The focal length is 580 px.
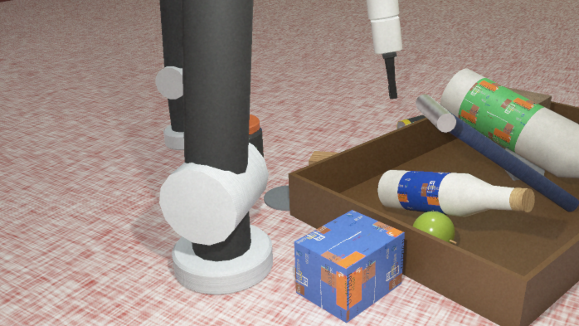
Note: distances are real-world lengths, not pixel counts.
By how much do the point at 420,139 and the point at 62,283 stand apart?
687mm

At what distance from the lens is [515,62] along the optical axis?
1.743 m

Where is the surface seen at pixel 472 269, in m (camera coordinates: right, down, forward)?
(0.219, 0.127, 0.697)

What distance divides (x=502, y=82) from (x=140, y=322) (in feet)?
3.961

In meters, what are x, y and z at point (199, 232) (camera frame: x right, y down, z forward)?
(-0.114, 0.089, 0.739)

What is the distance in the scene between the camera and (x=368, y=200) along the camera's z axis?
0.983 metres

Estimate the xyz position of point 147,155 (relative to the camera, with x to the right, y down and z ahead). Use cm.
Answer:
(-29.3, -1.5, 120.1)

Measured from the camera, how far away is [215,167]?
2.350 feet

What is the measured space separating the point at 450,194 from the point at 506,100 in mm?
275

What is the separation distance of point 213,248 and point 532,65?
1307 mm

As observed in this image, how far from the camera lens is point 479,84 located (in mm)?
1011

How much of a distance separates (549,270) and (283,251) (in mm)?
357

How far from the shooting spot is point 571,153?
906 mm

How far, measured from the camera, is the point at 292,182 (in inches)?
36.26

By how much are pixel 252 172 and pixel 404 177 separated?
9.66 inches

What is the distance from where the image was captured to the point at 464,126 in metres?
0.854

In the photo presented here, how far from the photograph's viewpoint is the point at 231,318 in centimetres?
72.1

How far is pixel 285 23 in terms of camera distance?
2.415 m
